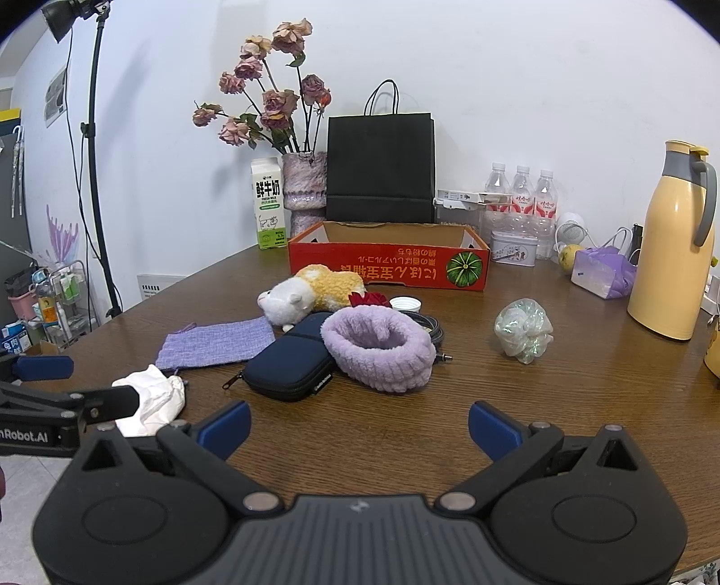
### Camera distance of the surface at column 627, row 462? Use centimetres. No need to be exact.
6 centimetres

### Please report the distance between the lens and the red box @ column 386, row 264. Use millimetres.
521 millimetres

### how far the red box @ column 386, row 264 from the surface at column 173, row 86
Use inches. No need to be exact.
42 inches

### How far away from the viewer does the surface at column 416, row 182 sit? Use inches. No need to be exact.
27 inches

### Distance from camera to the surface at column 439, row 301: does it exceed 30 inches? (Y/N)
N

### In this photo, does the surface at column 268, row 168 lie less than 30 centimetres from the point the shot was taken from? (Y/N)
N

